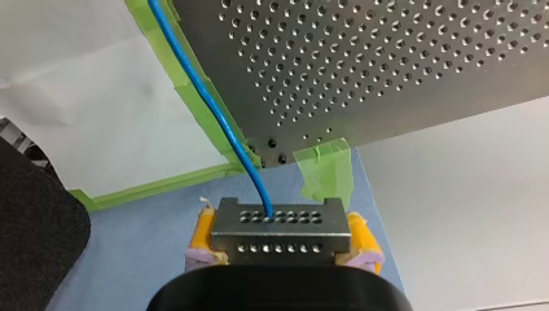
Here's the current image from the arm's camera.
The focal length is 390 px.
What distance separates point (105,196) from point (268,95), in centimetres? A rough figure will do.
33
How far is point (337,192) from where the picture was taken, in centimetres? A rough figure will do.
49
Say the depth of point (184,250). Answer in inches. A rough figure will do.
28
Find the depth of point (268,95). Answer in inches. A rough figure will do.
17
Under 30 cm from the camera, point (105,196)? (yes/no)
No.
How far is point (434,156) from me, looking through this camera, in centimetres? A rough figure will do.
54
